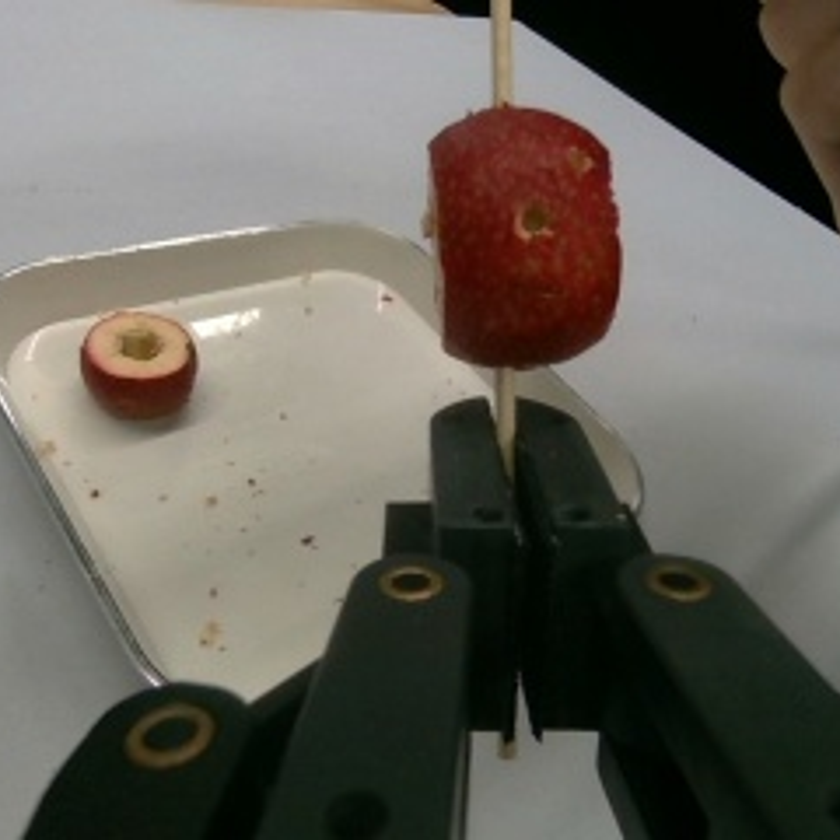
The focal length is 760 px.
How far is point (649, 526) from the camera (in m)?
0.235
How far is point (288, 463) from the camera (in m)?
0.207
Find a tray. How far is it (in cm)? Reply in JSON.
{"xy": [29, 295], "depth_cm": 21.0}
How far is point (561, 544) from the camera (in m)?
0.076
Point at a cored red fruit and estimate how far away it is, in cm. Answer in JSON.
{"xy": [523, 236], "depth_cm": 8.2}
